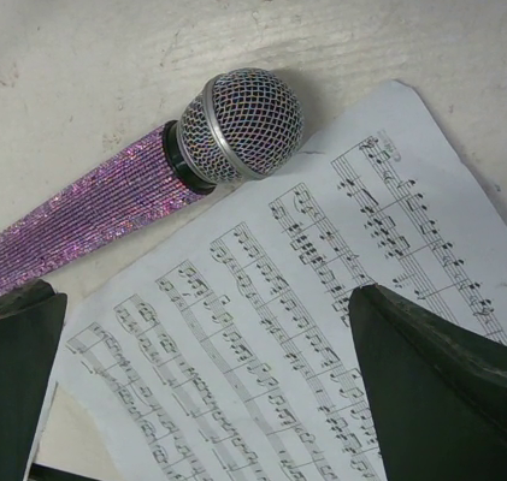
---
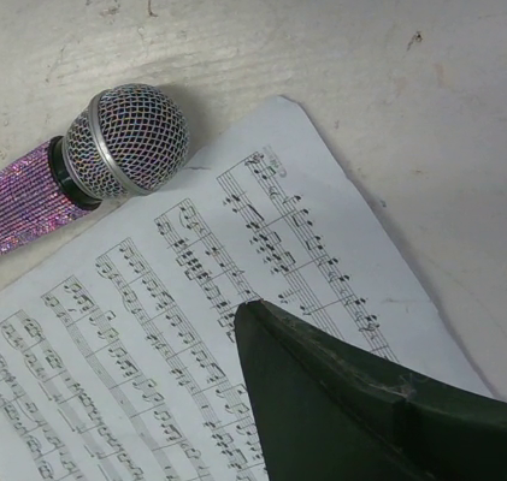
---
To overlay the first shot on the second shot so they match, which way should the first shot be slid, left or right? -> left
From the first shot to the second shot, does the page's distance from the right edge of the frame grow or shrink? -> grow
